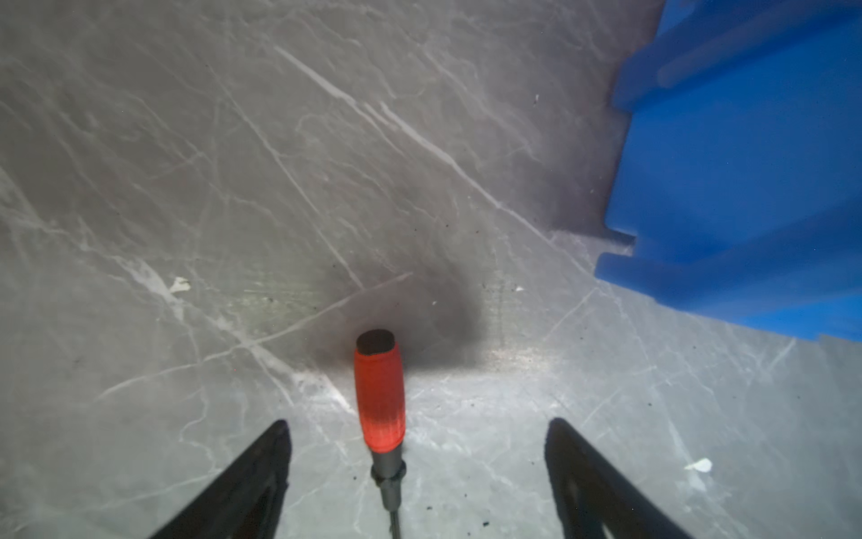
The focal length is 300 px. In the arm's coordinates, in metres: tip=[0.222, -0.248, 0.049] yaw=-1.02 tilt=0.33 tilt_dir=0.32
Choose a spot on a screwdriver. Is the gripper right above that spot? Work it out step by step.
Screwdriver: pixel (378, 371)
Spot straight below the gripper: (414, 375)
Gap right in the picture: about -0.014 m
Gap up in the picture: about 0.010 m
Picture right, in the arm's axes = (cos(yaw), sin(yaw)) = (cos(-1.02), sin(-1.02)) = (0.523, -0.852)
Picture up, in the arm's axes = (-sin(yaw), cos(yaw)) = (0.852, 0.523)
Move = gap right * picture right + gap up * picture up = -0.014 * (0.523, -0.852) + 0.010 * (0.852, 0.523) = (0.001, 0.017) m
Goal = tip + move = (0.222, -0.248) + (0.001, 0.017) = (0.223, -0.231) m
Length of the move = sqrt(0.001^2 + 0.017^2) = 0.017 m
Lined up (within 0.02 m)? 0.017 < 0.02, so yes
